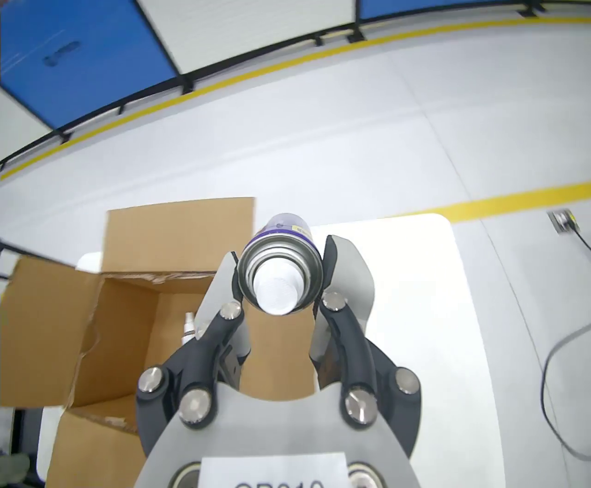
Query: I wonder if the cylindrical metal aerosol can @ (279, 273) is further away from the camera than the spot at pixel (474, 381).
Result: No.
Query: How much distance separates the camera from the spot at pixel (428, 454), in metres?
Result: 0.33 m.
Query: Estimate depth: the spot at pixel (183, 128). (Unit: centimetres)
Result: 173 cm.
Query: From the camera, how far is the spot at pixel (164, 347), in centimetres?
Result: 48 cm.
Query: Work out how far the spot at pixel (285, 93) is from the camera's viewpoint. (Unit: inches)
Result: 64 in.
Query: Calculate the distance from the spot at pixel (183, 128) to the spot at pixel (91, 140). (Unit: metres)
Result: 1.06 m.
